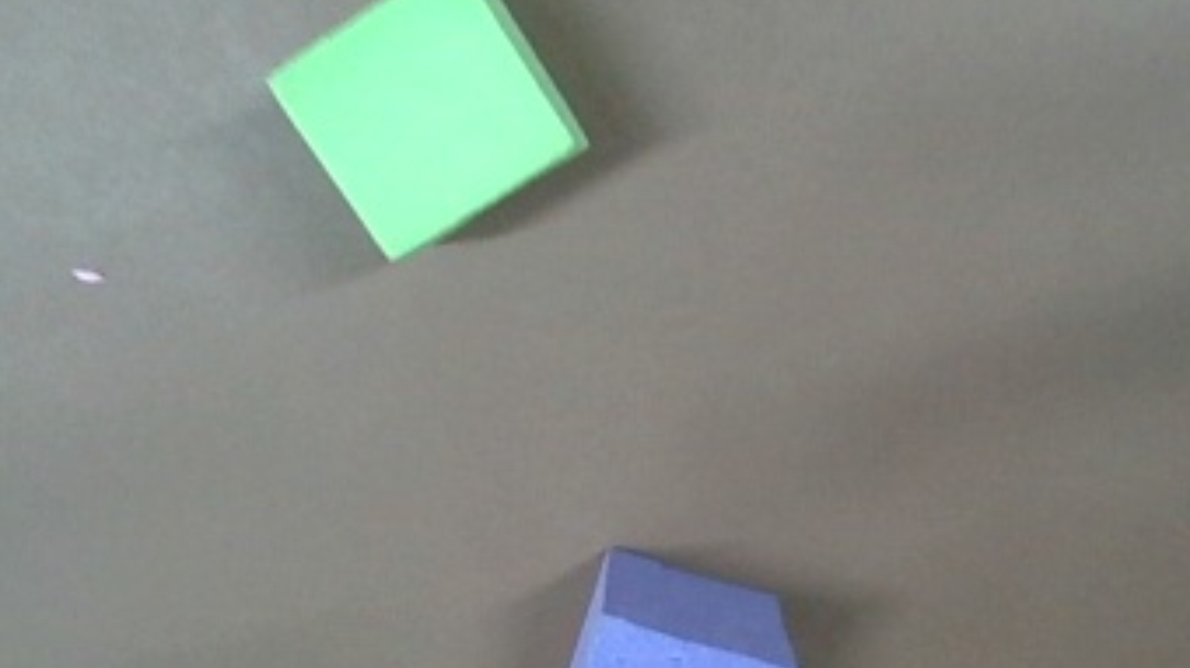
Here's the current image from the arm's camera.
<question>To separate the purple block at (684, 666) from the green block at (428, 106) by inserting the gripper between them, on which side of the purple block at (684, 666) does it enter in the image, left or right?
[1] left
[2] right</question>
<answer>1</answer>
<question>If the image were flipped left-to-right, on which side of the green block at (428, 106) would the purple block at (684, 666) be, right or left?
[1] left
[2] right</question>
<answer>1</answer>
